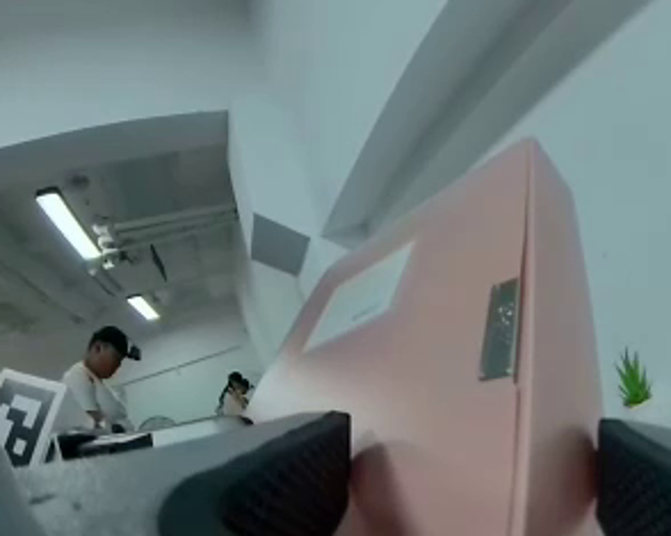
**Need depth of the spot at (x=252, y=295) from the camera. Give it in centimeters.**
431.6 cm

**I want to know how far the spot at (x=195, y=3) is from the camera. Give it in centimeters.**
159.6 cm

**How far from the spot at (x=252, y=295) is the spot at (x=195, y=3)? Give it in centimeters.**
318.1 cm

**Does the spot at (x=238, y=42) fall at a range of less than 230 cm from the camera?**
yes

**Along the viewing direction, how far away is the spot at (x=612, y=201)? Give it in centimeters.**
40.3 cm

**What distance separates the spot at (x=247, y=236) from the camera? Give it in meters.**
1.506 m

